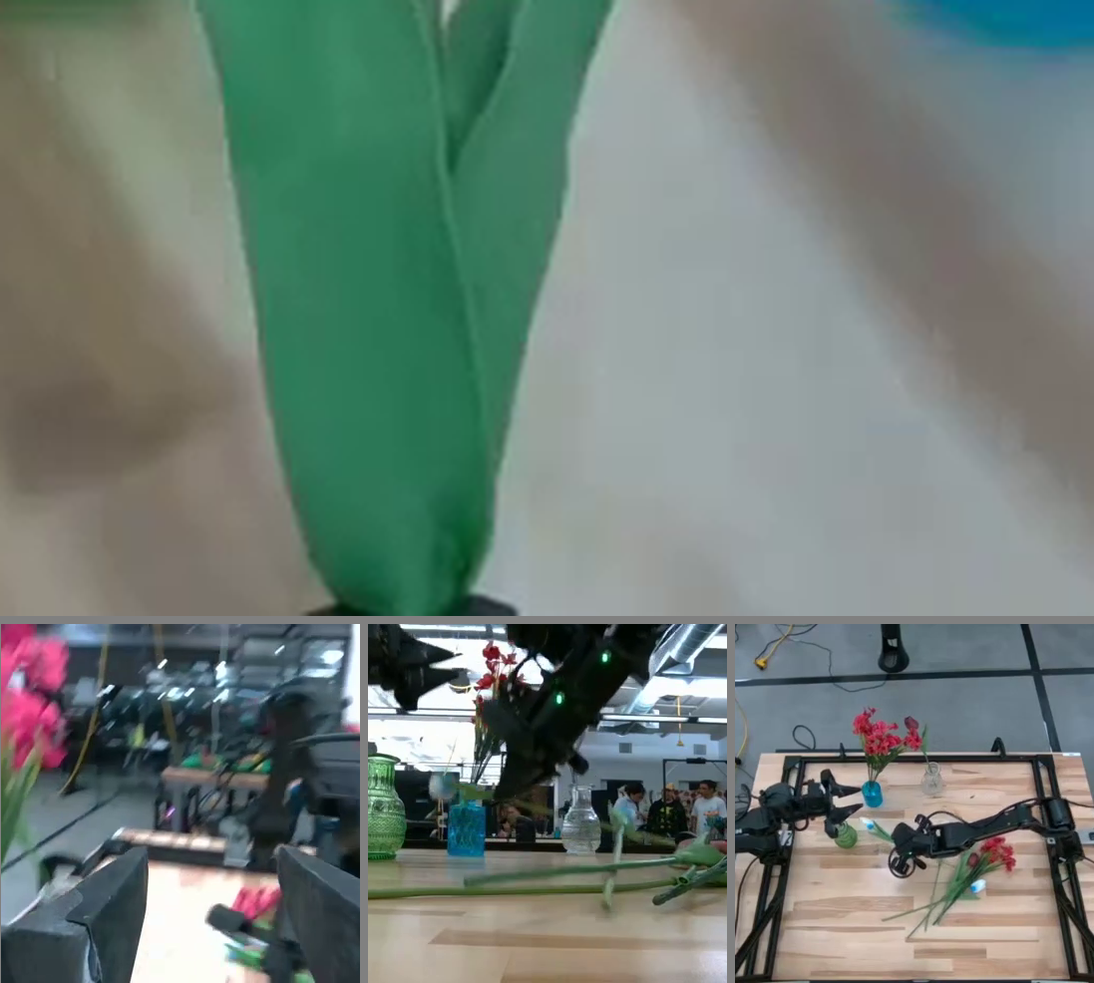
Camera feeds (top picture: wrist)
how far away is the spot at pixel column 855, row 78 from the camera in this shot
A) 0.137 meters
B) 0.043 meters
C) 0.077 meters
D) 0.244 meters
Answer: D
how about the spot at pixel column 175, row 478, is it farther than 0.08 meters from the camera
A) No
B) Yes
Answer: B
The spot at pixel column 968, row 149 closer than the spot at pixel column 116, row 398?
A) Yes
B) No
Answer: B
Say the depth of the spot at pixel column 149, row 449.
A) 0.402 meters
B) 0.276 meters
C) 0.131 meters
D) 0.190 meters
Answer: D
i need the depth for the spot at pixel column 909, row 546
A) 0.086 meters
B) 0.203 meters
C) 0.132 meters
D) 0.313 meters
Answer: B
